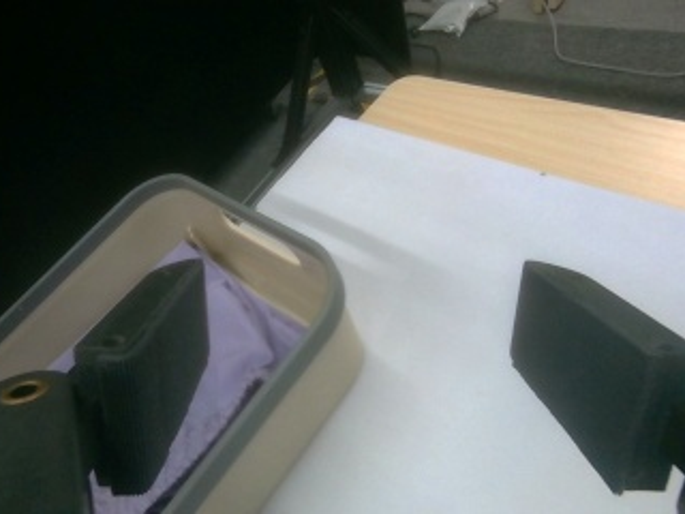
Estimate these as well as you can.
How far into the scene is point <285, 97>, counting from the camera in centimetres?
159.0 cm
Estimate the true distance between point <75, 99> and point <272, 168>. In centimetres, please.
61.4 cm
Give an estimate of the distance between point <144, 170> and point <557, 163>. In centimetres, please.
110.1 cm
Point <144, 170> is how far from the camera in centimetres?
120.8 cm
